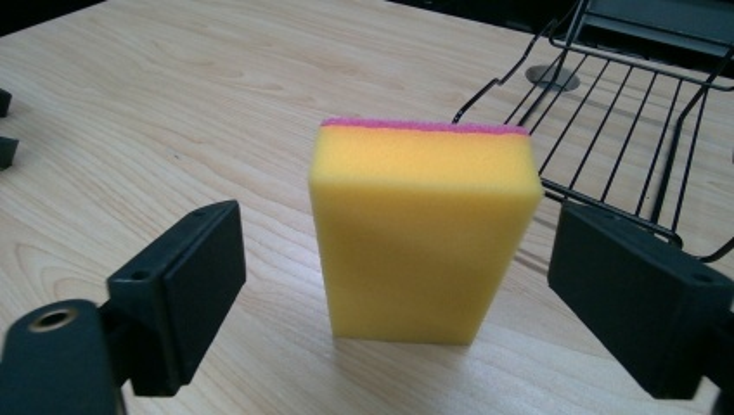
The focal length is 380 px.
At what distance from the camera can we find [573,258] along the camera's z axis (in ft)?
0.289

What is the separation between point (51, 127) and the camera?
315mm

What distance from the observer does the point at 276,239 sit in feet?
0.758

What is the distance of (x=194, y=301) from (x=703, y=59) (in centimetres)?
179.7

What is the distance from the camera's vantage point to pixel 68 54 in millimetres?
402

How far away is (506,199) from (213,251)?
0.265ft

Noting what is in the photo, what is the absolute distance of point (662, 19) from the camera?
128.7 centimetres

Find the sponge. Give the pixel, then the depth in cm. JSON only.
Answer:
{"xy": [419, 229], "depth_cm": 12.3}

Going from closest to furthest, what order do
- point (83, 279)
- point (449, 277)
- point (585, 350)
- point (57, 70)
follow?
1. point (449, 277)
2. point (585, 350)
3. point (83, 279)
4. point (57, 70)

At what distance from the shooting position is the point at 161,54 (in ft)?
1.302

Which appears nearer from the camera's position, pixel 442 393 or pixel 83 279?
pixel 442 393

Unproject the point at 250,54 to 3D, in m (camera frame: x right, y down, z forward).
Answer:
(-0.122, -0.161, 0.394)

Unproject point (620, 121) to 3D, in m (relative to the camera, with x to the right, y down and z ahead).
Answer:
(0.214, -0.072, 0.314)

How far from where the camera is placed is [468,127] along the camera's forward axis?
0.124m

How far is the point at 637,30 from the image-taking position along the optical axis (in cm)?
132.2

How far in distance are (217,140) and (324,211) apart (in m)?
0.213

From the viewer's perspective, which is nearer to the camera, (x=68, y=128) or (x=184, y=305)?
(x=184, y=305)

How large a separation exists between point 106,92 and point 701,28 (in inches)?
66.65
